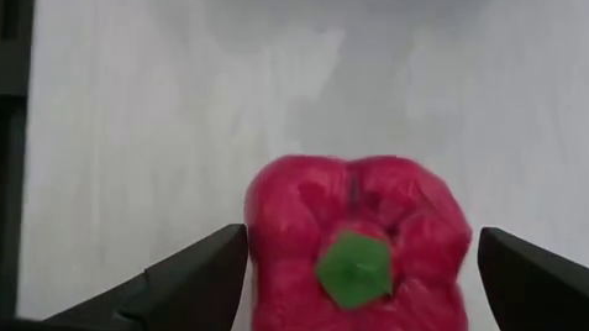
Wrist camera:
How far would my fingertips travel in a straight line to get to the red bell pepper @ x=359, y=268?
About 21 mm
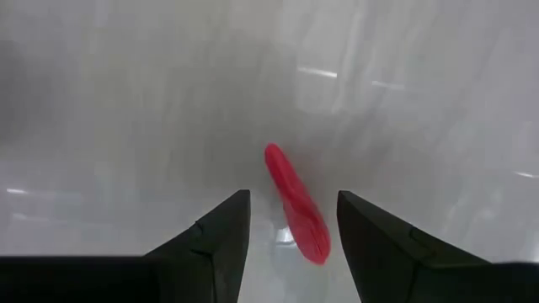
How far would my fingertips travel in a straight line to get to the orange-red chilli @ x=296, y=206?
About 5 mm
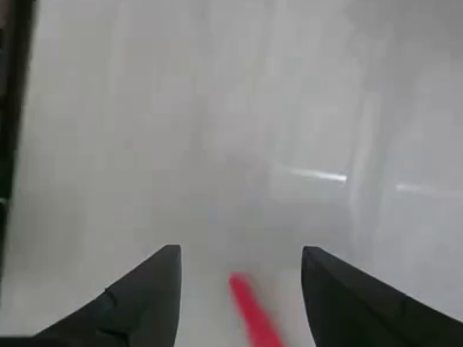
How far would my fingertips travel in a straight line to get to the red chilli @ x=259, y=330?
About 87 mm
